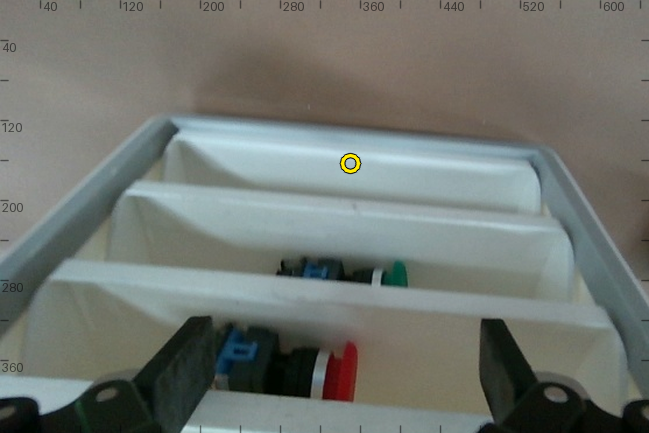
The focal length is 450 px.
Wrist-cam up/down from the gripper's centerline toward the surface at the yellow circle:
up
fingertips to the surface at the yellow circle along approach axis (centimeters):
16.0
